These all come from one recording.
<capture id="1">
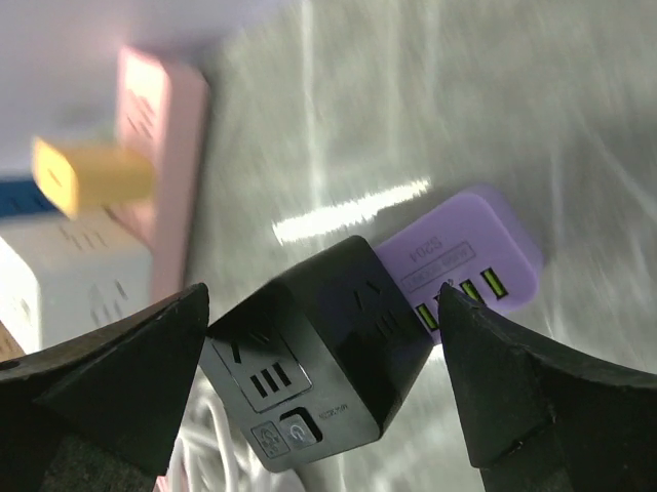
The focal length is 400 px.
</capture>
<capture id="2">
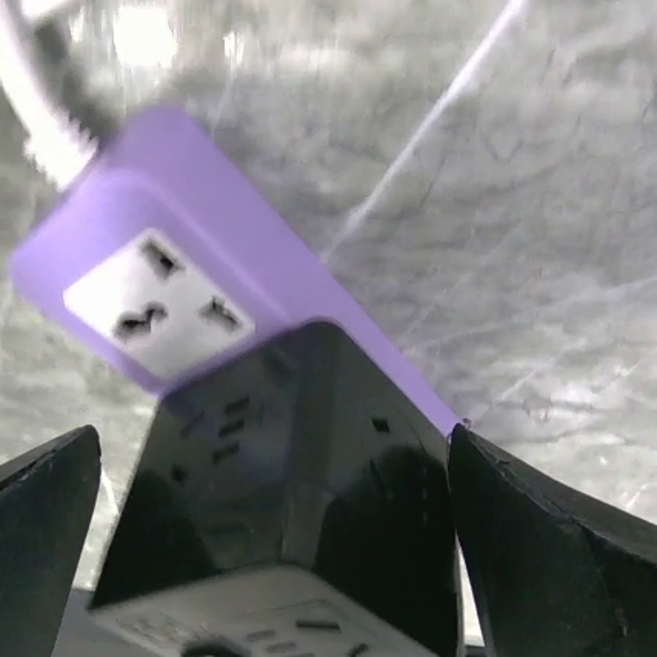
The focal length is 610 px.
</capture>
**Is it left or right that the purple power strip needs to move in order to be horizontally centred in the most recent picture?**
right

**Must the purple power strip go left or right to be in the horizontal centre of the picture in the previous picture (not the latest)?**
left

